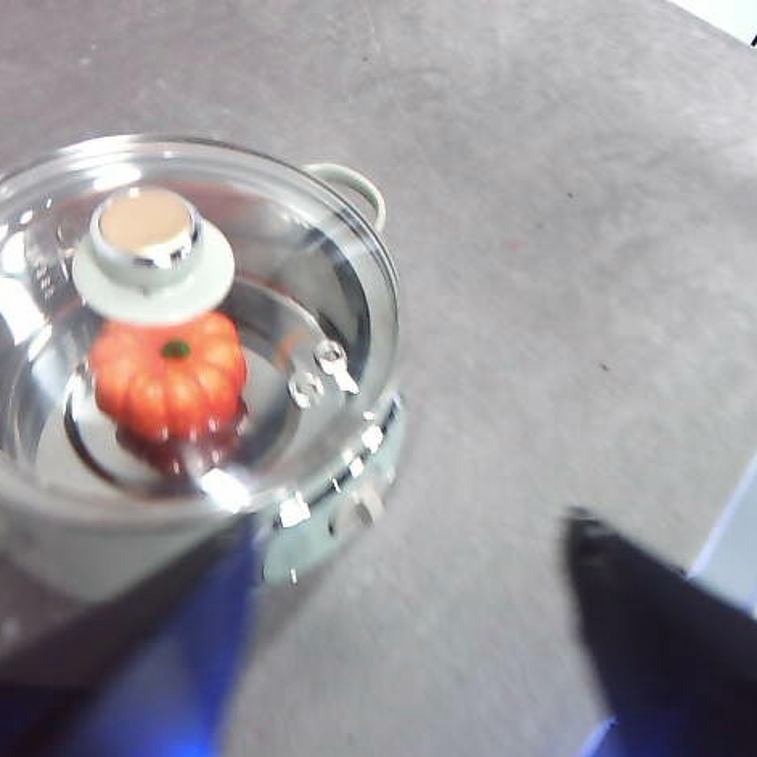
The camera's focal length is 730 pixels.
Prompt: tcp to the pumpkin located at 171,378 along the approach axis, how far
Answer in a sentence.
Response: The gripper's remaining advance to be level with the pumpkin located at 171,378 is 24.4 centimeters.

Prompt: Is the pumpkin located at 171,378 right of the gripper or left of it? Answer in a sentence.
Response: For alignment with the pumpkin located at 171,378, the direction of travel is left.

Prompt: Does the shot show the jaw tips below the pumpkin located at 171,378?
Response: Yes.

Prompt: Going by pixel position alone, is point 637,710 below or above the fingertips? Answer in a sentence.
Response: In the photo, point 637,710 is below the fingertips.

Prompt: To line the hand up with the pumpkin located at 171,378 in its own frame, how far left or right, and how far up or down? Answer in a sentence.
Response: Move the gripper 12.6 centimeters to the left and 5.8 centimeters down.

